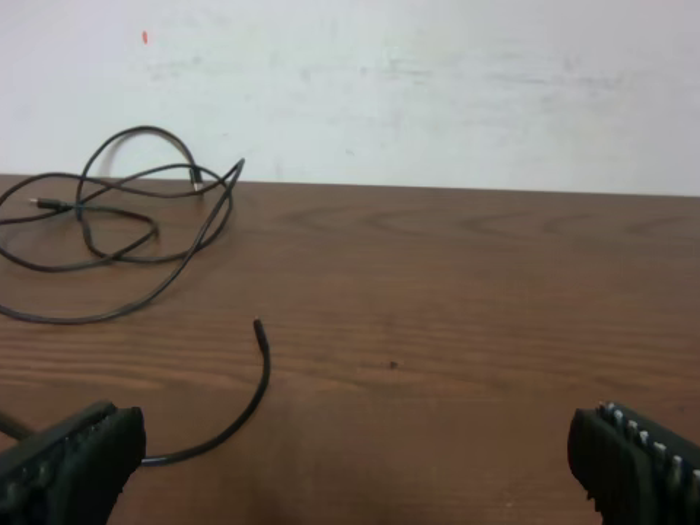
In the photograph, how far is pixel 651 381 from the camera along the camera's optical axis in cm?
33.6

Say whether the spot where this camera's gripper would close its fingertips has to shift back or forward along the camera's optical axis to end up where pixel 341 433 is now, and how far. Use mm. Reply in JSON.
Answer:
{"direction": "forward", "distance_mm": 195}

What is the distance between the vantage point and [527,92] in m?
0.56

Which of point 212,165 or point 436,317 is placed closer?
point 436,317

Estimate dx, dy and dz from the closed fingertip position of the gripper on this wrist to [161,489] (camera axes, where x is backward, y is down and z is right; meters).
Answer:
(-0.161, 0.089, -0.103)

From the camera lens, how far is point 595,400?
0.32 m

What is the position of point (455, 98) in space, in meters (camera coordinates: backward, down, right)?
(-0.558, -0.195, 0.126)

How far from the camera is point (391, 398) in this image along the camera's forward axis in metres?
0.32

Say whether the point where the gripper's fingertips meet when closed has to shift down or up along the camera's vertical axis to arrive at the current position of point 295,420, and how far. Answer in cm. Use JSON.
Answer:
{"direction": "down", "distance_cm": 6.5}

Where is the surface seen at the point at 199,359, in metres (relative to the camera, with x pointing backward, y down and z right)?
(-0.339, 0.069, -0.107)

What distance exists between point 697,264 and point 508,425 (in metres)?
0.33

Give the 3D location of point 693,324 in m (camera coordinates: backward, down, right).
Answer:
(-0.395, 0.053, 0.294)

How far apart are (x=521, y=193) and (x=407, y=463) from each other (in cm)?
44.2

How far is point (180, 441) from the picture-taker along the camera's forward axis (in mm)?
281

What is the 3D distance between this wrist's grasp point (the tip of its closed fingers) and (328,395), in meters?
0.23

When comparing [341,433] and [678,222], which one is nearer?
[341,433]

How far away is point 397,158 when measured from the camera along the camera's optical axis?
59.4 cm

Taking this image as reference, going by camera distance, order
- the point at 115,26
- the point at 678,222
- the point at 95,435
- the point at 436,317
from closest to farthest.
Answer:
the point at 95,435
the point at 436,317
the point at 115,26
the point at 678,222

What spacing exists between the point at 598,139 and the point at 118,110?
585 millimetres

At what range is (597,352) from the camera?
36.0 centimetres

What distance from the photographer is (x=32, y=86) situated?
0.55 meters

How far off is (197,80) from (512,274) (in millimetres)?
407

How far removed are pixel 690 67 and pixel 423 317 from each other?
0.47 meters

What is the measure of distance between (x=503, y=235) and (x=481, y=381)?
0.755ft

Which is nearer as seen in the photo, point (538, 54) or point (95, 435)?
point (95, 435)

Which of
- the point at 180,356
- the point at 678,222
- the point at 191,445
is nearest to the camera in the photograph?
the point at 191,445

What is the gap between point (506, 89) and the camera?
1.819ft
